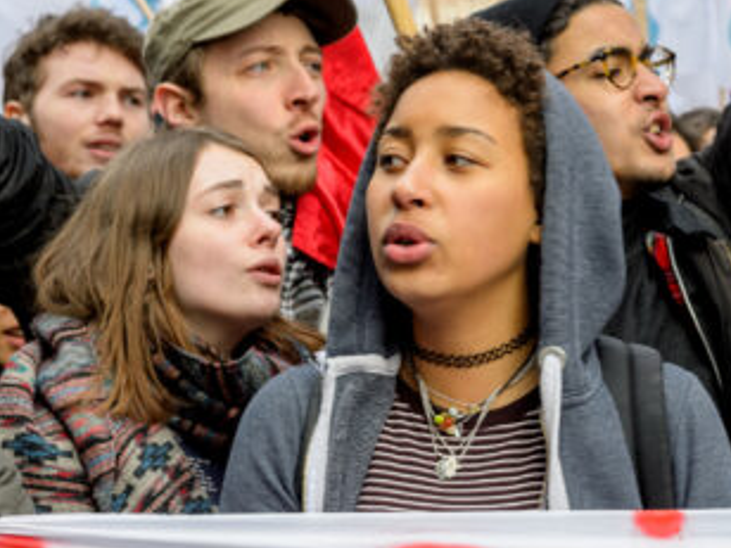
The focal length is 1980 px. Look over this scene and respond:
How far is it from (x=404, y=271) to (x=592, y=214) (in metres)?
0.27

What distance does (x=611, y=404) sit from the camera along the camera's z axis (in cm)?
251

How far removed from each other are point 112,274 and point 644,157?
2.96ft

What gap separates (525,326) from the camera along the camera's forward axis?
2698 millimetres

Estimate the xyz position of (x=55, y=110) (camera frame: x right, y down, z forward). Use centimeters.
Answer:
(-71, -38, 458)

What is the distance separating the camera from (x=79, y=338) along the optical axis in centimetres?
312

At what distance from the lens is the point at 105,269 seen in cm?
316

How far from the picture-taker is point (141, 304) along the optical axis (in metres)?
3.13

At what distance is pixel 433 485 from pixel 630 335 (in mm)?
721

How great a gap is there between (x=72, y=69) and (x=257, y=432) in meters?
2.18

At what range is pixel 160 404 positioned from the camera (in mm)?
3015

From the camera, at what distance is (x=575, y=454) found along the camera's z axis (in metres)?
2.50

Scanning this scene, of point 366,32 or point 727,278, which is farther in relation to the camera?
point 366,32

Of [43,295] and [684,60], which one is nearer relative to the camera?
[43,295]

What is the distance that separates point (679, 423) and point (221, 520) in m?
0.59

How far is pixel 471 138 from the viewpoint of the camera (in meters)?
2.64

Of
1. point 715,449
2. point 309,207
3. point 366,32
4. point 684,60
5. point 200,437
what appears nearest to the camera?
point 715,449

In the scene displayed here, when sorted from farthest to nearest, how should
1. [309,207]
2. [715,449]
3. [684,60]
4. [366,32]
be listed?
1. [684,60]
2. [366,32]
3. [309,207]
4. [715,449]

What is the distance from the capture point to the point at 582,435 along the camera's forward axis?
8.17 ft

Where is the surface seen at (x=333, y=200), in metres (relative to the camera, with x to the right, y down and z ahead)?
(-0.07, -0.15, 4.12)

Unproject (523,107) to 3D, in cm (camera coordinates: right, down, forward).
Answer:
(21, -23, 269)

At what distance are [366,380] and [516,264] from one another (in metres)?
0.26

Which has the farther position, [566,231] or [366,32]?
[366,32]
